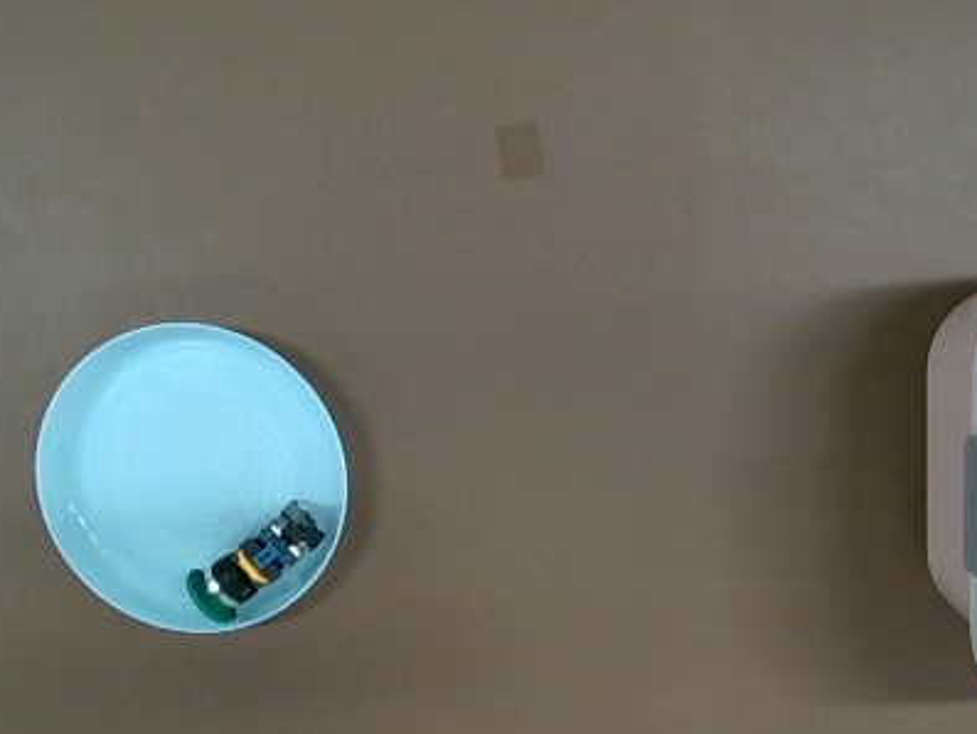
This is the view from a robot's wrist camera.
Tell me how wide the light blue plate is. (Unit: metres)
0.187 m
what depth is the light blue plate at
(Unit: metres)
0.574 m
